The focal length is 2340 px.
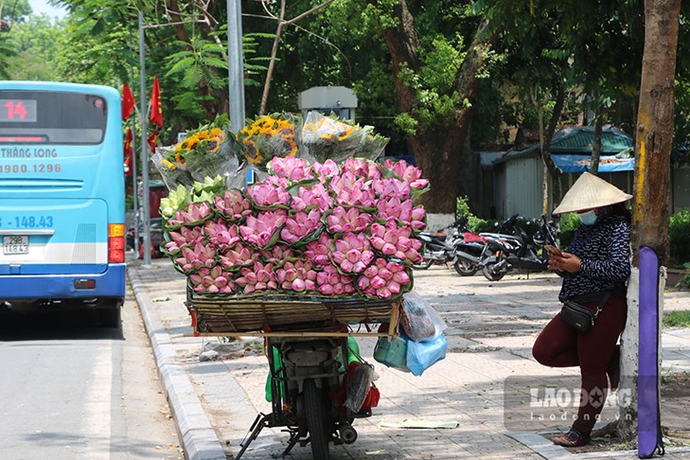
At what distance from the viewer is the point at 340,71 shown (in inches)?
2663

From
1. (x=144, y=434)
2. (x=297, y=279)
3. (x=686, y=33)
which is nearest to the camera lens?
(x=297, y=279)

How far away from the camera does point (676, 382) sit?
1901 cm

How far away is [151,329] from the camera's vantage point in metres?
32.2

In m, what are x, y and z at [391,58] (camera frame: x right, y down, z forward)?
(1.18, -4.38, 59.58)

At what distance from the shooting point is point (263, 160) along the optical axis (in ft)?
47.6

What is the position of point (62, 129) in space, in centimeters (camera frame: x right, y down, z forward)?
(-376, -134, 3117)

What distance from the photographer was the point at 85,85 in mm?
31727

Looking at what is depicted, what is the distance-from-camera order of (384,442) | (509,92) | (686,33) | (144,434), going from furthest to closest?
1. (509,92)
2. (686,33)
3. (144,434)
4. (384,442)

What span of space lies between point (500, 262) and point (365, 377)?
3180 centimetres

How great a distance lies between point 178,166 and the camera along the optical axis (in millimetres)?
14336

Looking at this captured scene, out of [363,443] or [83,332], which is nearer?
[363,443]

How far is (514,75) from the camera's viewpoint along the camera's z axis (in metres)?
43.6

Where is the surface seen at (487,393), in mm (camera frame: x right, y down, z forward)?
(1163, 1328, 19042)

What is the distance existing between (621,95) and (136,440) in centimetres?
2327

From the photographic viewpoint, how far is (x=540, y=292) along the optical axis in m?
40.6

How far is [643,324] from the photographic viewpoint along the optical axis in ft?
44.1

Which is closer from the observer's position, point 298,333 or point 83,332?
point 298,333

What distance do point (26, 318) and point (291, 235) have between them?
26.0 meters

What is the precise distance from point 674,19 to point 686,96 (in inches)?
1305

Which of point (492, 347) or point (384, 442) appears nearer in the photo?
point (384, 442)

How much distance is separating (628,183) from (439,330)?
61.2 metres

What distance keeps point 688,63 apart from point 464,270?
1267 cm
